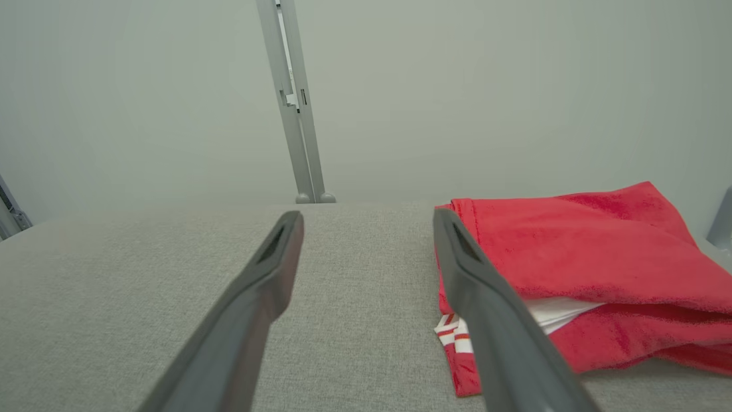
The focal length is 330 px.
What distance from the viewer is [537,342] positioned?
2.55 inches

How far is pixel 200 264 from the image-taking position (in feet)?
1.274

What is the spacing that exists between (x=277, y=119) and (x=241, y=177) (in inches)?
7.90

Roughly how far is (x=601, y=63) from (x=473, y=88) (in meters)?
0.245

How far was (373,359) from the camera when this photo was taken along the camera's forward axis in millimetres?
260

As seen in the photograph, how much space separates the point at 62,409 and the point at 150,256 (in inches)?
7.89

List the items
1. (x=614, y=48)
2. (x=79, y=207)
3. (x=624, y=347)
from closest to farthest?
(x=624, y=347) → (x=614, y=48) → (x=79, y=207)

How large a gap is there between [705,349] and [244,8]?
85.2 cm

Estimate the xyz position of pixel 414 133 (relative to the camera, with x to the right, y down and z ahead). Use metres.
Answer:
(0.111, -0.168, 0.752)

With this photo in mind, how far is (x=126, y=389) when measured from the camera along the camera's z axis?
0.253 metres

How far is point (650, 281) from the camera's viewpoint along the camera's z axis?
8.67 inches

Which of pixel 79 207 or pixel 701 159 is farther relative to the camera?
pixel 79 207

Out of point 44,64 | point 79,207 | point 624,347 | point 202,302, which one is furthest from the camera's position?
point 79,207

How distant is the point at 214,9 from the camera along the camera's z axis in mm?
681

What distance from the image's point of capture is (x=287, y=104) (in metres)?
0.763

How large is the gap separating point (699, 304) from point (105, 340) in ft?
1.536

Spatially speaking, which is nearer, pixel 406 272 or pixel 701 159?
pixel 406 272

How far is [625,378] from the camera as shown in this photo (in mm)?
231

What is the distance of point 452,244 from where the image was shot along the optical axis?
9.3 centimetres

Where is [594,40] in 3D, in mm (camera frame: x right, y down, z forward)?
(440, -319, 616)

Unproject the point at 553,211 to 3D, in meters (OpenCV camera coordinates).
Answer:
(0.179, 0.005, 0.316)

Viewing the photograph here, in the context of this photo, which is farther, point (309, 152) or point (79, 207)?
point (79, 207)

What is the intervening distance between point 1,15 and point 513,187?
1.358 metres
